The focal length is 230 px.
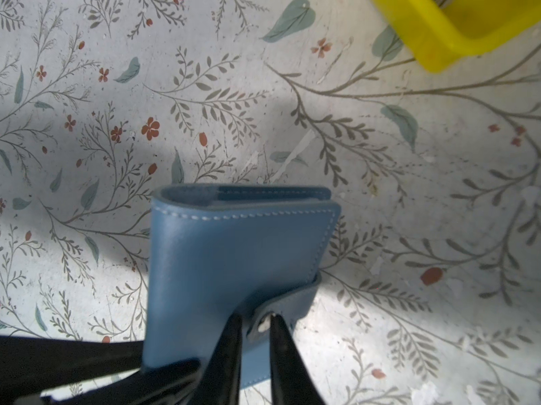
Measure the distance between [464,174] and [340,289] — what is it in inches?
3.32

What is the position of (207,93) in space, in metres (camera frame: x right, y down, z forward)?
(-0.045, -0.072, 0.156)

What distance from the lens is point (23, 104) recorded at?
0.211m

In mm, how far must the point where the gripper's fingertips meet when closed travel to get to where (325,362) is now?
72

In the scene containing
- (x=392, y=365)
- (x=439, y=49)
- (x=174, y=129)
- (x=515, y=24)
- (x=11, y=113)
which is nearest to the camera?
(x=515, y=24)

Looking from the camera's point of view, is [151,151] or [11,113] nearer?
[151,151]

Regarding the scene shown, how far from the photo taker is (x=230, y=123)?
0.152 m

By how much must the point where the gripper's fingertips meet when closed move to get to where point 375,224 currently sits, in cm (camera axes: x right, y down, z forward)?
(6.3, -3.8, 3.5)

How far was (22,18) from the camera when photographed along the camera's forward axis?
8.17 inches

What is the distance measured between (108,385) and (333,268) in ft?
0.374

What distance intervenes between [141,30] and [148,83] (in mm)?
40

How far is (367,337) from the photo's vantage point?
134mm

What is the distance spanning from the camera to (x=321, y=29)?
0.442ft

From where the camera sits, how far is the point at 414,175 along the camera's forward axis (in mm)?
125

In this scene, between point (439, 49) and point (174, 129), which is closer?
point (439, 49)

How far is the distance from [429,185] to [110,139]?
228mm

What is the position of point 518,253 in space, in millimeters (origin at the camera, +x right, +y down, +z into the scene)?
(117, 23, 115)

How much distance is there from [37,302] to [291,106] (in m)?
0.295

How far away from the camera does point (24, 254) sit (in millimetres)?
217

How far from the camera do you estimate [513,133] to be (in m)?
0.114

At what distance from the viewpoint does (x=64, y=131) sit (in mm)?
196

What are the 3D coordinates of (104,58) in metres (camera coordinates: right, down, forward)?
(-0.139, -0.113, 0.180)

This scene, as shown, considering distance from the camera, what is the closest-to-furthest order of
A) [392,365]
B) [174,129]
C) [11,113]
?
1. [392,365]
2. [174,129]
3. [11,113]

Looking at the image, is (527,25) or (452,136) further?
(452,136)

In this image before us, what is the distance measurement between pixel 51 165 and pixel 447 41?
0.969 feet

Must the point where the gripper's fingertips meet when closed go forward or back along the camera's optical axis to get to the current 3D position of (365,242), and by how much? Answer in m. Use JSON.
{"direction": "forward", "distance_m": 0.037}

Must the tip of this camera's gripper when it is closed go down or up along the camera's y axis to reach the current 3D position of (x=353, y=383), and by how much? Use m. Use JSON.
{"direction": "down", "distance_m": 0.049}
